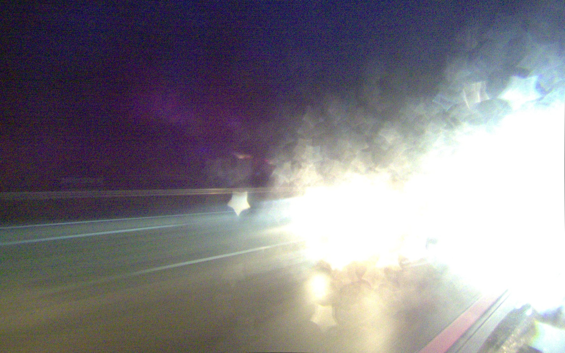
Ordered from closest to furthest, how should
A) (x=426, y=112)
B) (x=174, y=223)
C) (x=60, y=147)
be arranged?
(x=174, y=223), (x=60, y=147), (x=426, y=112)

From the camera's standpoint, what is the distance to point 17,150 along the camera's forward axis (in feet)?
56.1

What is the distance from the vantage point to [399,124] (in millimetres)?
48069

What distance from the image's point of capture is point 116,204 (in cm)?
1311

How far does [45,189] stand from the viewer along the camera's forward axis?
11.8 metres

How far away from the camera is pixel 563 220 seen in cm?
972

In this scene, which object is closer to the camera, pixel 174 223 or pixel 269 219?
pixel 174 223

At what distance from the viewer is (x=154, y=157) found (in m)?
20.6

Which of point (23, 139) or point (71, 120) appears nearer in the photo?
point (23, 139)

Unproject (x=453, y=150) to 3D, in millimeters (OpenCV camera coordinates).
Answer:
(29469, -3696, 49287)

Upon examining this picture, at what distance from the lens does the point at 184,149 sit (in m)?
39.0

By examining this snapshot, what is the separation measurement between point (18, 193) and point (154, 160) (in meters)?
9.45

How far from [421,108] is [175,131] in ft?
142

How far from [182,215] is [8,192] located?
6.91 metres

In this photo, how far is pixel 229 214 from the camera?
1080cm

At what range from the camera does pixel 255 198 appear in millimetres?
17030

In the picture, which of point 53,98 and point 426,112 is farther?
point 426,112

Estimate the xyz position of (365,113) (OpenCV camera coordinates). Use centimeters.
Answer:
(1399, -918, 4684)

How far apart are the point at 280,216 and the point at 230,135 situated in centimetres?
4632

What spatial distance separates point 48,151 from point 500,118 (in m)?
71.7

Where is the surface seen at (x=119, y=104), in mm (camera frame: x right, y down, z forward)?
(-10228, -4247, 18767)

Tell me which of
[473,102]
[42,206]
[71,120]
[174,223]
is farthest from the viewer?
[473,102]

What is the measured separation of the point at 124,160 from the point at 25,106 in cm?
644
